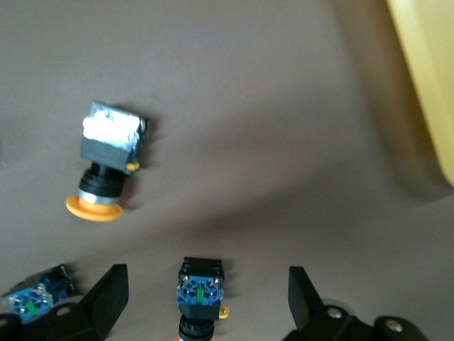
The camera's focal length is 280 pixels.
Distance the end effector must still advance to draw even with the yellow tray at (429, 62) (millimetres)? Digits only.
29
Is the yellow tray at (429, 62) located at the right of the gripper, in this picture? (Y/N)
Y
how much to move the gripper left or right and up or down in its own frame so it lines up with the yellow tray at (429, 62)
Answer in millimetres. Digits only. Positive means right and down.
143, -129
